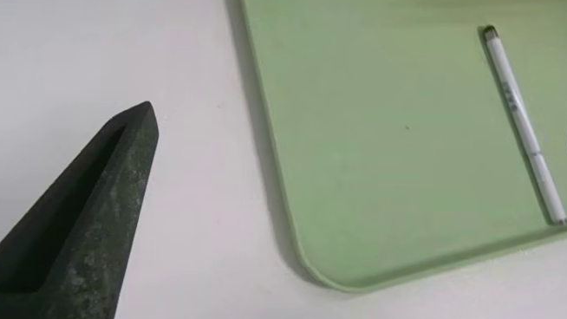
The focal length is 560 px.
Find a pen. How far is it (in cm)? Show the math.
Position in the image: (522, 122)
Opposite edges: (486, 26), (560, 223)
Size in the image = sqrt((560 - 486)^2 + (223 - 26)^2) = 210 px
Real size ≈ 13.8 cm
Depth = focal length * real size / size in the image = 560 * 13.8 / 210 = 36.8 cm
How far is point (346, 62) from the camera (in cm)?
34.5
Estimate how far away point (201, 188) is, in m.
0.300
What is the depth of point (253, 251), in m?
0.299
